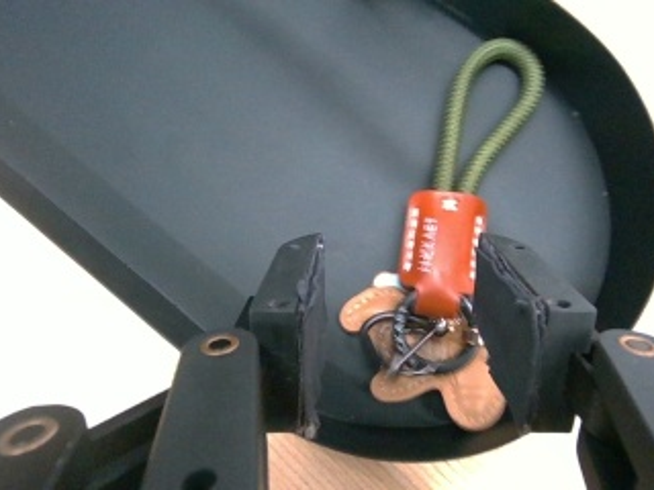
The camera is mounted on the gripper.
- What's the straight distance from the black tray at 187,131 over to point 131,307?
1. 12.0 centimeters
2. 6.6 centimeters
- 2
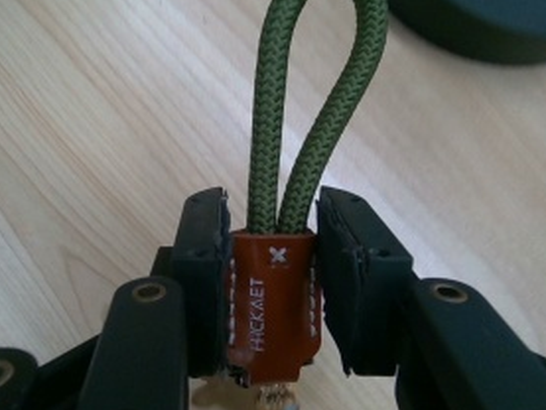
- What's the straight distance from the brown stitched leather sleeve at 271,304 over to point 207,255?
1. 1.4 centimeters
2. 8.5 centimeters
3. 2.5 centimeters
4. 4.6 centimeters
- 3
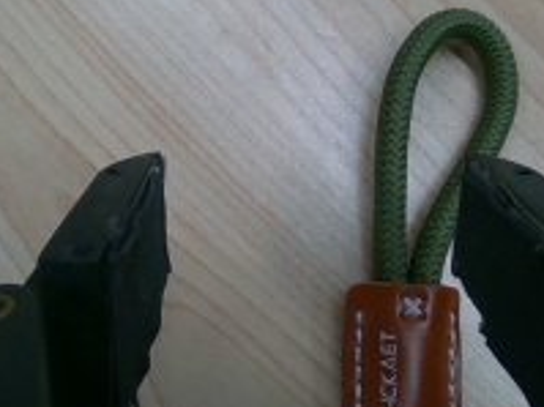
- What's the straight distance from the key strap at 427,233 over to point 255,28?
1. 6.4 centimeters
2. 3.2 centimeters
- 1
